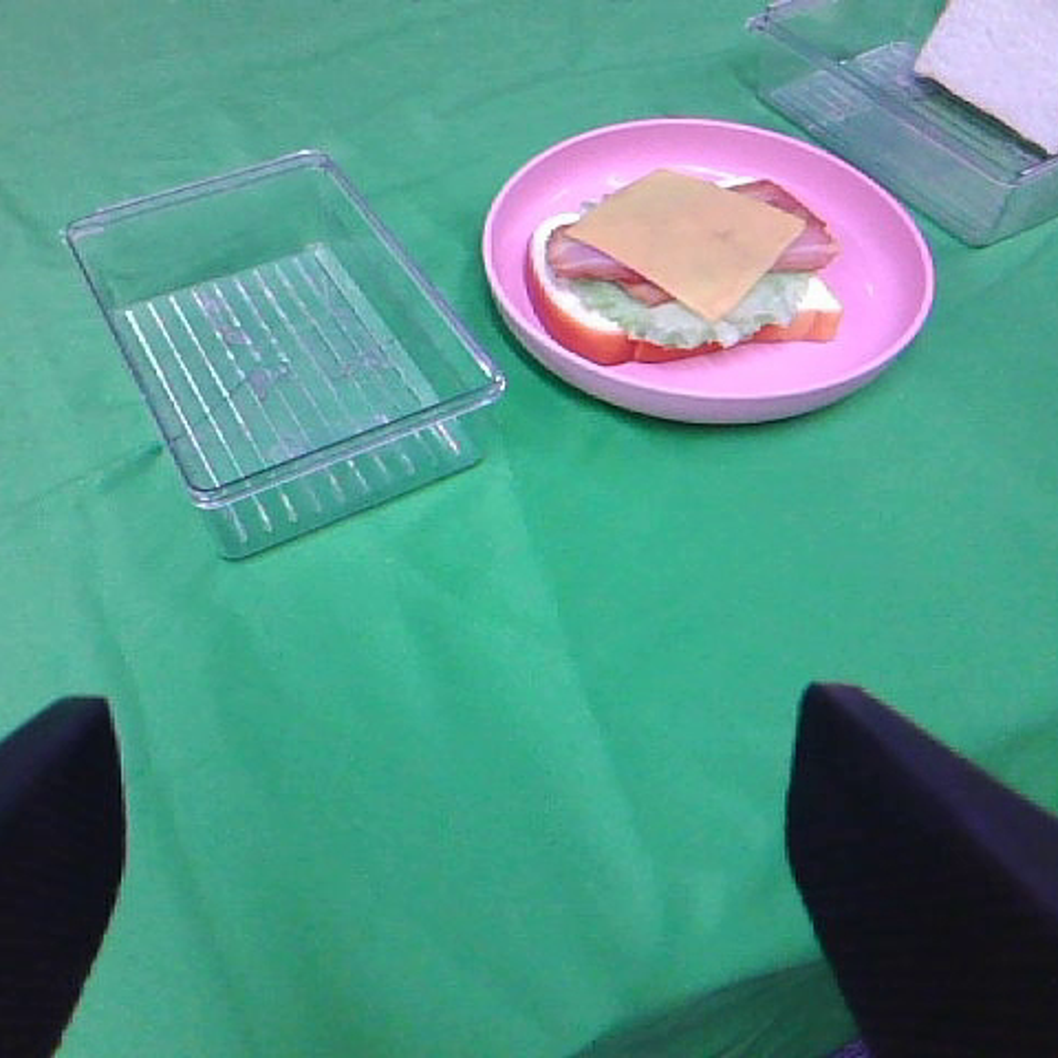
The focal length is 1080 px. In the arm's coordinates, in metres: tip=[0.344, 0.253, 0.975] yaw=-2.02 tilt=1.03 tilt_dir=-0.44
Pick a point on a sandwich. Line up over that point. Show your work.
Sandwich: at (684, 265)
Spot straight below the gripper: below the picture
Error right in the picture ≈ 0.107 m
Error up in the picture ≈ 0.336 m
Picture right, in the arm's axes = (cos(yaw), sin(yaw)) = (cos(-2.02), sin(-2.02)) = (-0.434, -0.901)
Picture up, in the arm's axes = (-sin(yaw), cos(yaw)) = (0.901, -0.434)
Move = error right × picture right + error up × picture up = 0.107 × (-0.434, -0.901) + 0.336 × (0.901, -0.434) = (0.256, -0.242) m
New position = tip + move = (0.344, 0.253) + (0.256, -0.242) = (0.600, 0.011) m
Distance to move = √(0.256² + (-0.242)²) = 0.352 m
Lined up already (within 0.02 m)? 0.352 ≥ 0.02, so no
